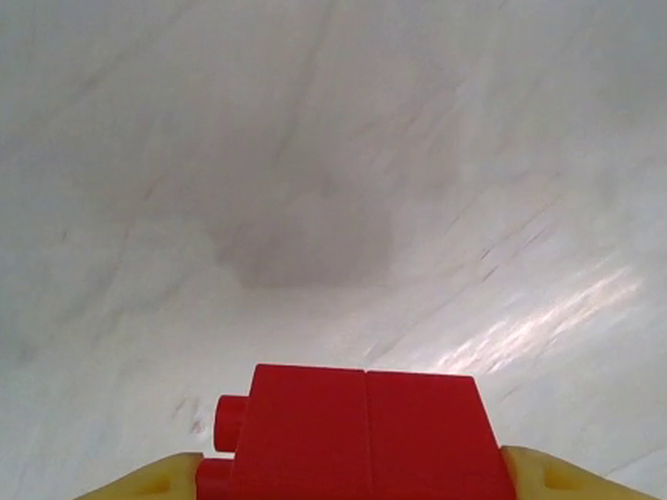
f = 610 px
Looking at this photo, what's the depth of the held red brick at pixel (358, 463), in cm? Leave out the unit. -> 8.3
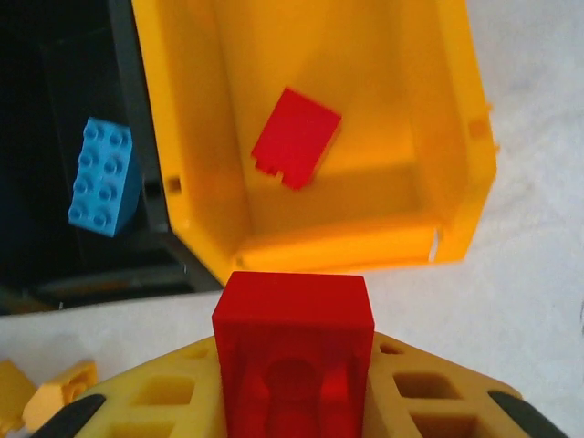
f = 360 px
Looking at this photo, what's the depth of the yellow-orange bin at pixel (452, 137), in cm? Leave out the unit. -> 13.7
